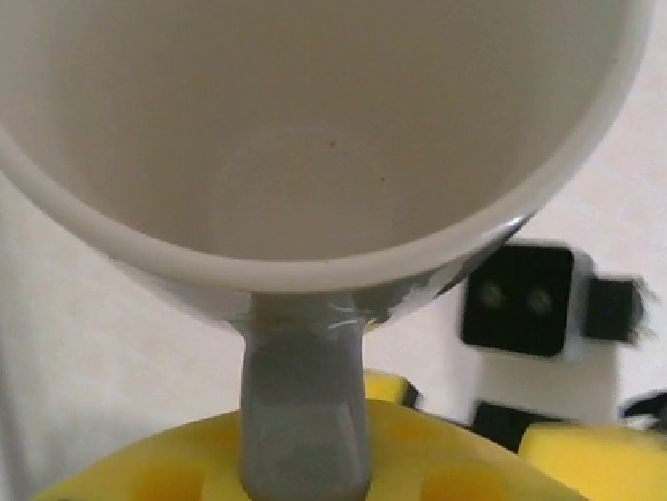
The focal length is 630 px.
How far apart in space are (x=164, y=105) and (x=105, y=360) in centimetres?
65.1

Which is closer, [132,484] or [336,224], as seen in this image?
[132,484]

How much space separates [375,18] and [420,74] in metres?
0.01

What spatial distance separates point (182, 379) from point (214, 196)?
0.61 metres

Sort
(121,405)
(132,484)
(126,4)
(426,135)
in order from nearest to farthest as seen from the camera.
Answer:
(132,484)
(126,4)
(426,135)
(121,405)

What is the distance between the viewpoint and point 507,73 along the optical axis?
0.10 meters

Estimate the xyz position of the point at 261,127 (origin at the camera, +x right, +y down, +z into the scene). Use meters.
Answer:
(-0.015, -0.025, 0.126)

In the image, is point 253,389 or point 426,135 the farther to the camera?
point 426,135

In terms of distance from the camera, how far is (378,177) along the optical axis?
0.414 feet

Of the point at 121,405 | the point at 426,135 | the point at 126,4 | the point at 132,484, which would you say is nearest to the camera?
the point at 132,484

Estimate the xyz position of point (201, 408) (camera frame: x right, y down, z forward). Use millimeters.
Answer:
(-145, 174, 688)

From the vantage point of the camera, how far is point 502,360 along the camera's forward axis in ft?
0.77

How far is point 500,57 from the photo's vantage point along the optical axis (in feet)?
0.32

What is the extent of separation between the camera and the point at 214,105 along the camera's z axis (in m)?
0.12

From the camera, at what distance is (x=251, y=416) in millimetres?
71

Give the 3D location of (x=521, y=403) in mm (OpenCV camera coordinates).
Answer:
(67, 55, 228)

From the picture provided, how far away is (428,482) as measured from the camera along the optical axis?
0.07 meters

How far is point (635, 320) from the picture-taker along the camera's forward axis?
0.718ft

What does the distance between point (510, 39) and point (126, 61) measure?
0.196 feet

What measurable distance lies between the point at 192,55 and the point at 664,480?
0.13 meters

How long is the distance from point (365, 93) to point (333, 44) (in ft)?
0.04

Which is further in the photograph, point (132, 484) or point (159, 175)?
point (159, 175)

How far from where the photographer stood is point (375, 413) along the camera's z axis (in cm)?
8.6
